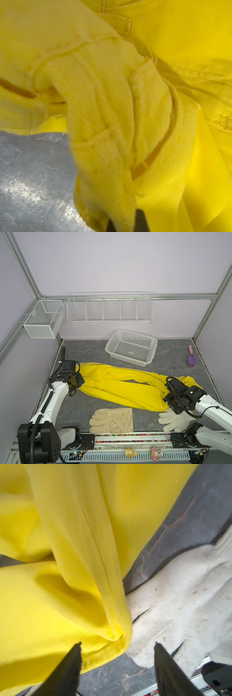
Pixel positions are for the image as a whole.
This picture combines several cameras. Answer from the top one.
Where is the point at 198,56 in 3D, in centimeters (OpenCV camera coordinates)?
(7.6, -5.2, 18.5)

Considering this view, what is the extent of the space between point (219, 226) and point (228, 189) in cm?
4.2

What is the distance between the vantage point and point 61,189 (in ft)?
0.645

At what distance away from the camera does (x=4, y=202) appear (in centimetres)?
19.0

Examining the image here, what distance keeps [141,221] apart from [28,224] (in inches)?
5.89

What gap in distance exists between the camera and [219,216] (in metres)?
0.212

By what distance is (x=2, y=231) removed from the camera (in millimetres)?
192

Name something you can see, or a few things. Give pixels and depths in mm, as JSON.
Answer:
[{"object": "trousers", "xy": [223, 59], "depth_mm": 182}]

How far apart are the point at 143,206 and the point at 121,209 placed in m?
0.066

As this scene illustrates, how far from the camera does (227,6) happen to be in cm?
16.6

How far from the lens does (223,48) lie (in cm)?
17.9

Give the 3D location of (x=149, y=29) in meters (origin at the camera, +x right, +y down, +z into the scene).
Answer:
(0.031, -0.074, 0.185)

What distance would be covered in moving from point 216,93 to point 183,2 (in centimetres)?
8.1

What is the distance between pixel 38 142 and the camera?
19.0 cm

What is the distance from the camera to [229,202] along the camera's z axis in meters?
0.210
